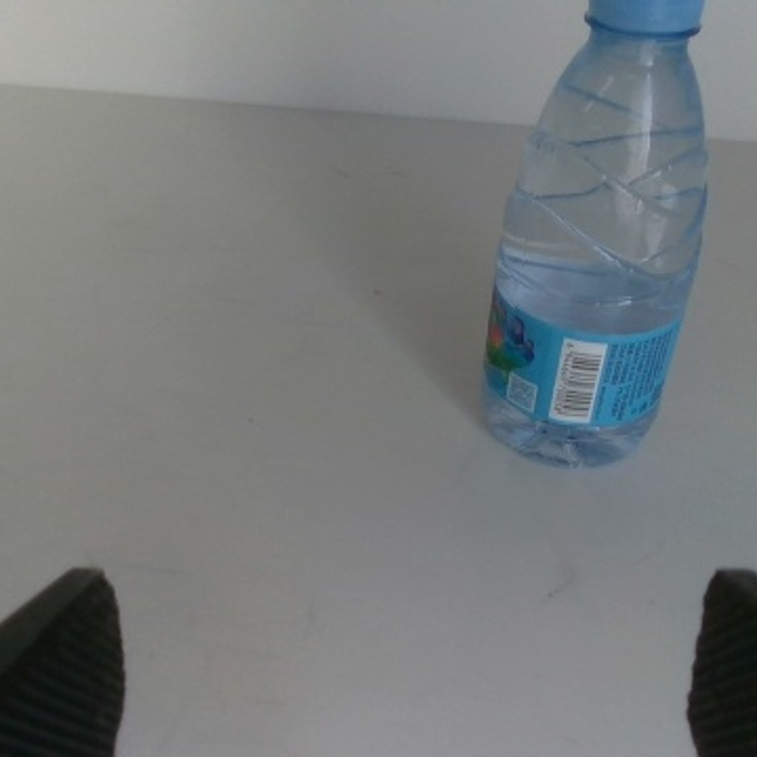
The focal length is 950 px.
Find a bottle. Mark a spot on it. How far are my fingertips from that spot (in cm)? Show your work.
Where the fingertips would meet: at (408, 640), depth ≈ 11.9 cm
Bottle: at (604, 211), depth ≈ 28.0 cm
Ahead = object depth - fingertip depth = 28.0 - 11.9 = 16.1 cm
Right of the fingertips ≈ 6.8 cm
Down from the fingertips ≈ -8.3 cm
Straight-line distance = √(ahead² + right² + down²) = √(16.1² + 6.8² + (-8.3)²) = 19.3 cm
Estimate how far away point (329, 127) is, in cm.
60.7
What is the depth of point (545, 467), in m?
0.344
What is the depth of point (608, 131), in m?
0.271
